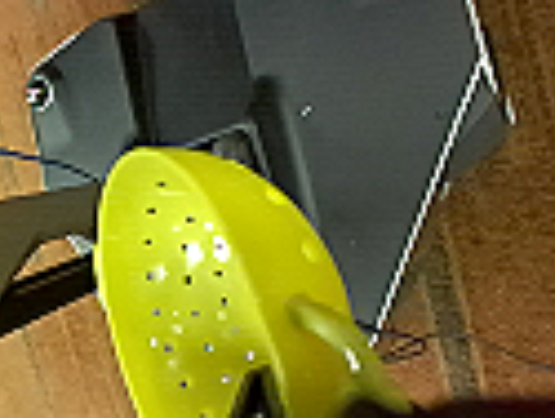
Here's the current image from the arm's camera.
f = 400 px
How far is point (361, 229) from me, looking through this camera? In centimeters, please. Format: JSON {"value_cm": 43.1}
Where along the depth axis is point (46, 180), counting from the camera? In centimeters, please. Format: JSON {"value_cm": 64.9}
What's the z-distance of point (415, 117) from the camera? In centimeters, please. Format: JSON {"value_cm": 40.2}
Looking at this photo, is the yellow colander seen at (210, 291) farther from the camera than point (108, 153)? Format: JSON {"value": false}
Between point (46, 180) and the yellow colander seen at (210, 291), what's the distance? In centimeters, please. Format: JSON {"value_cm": 58.7}
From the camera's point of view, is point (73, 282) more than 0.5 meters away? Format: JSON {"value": false}
